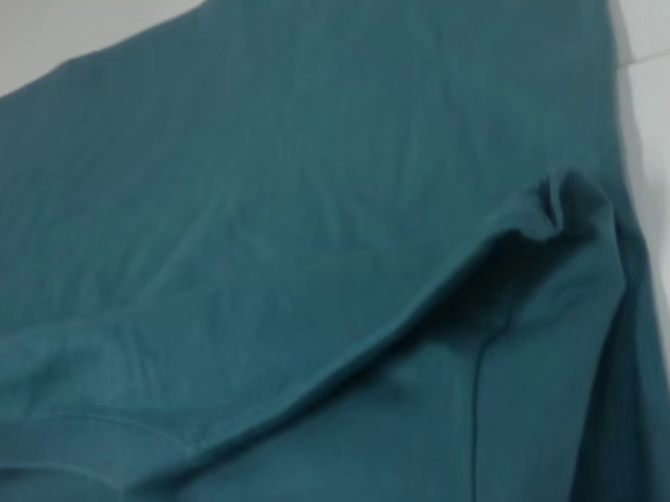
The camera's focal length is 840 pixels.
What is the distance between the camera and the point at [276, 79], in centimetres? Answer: Estimated at 44.8cm.
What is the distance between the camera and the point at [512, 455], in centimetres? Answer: Estimated at 25.3cm.
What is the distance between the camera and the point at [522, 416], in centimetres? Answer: Estimated at 26.0cm.
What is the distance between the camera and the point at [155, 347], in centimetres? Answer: Estimated at 36.2cm.
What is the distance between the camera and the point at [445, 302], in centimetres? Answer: Estimated at 29.7cm.
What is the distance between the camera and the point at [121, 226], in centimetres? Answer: Estimated at 43.9cm.
